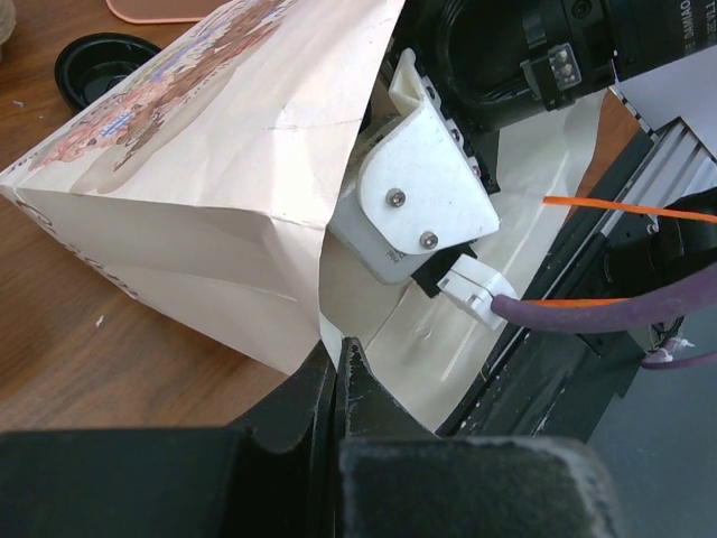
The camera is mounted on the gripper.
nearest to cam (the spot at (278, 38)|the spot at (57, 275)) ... spot at (278, 38)
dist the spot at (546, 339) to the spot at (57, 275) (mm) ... 432
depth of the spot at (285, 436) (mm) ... 69
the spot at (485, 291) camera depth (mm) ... 141
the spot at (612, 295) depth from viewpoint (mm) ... 476
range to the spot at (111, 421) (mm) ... 300
